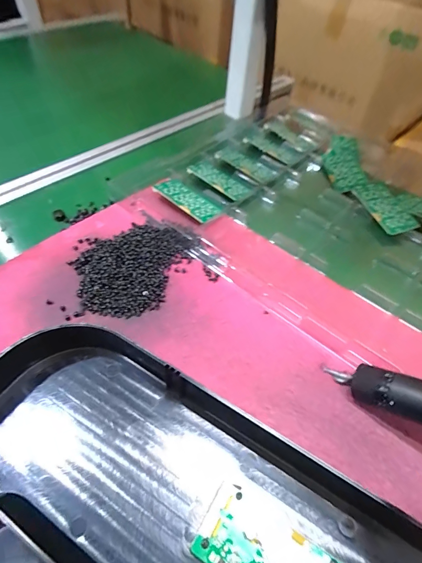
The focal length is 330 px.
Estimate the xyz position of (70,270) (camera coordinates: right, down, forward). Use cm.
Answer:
(-15.8, -1.3, 37.7)

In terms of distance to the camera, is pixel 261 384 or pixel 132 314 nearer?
pixel 261 384

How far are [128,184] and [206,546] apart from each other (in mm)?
415

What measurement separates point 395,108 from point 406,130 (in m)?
0.127

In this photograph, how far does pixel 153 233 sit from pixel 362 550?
1.150ft

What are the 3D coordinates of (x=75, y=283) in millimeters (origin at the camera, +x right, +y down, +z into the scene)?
(-148, 3, 366)

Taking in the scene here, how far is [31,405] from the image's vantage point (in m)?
0.282

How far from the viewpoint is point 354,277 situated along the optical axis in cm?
40.9

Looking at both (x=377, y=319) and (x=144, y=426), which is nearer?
(x=144, y=426)

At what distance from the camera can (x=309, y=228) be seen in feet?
1.495

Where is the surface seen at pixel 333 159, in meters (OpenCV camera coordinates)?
(0.200, -0.199, 0.547)

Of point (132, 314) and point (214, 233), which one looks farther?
point (214, 233)

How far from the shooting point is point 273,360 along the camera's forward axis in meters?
0.328

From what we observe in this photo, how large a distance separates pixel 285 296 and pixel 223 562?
239mm

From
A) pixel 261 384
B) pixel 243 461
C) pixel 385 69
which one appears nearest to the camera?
pixel 243 461

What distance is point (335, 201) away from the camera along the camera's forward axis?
50.0cm

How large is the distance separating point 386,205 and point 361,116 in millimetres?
578

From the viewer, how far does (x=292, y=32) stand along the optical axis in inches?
33.85

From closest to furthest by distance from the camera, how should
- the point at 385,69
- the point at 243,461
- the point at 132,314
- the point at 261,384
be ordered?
the point at 243,461 → the point at 261,384 → the point at 132,314 → the point at 385,69

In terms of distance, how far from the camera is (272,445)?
0.883 feet

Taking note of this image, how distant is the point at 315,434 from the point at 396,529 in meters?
0.078

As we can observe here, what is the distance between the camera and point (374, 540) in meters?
0.237

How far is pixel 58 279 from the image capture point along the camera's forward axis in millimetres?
369
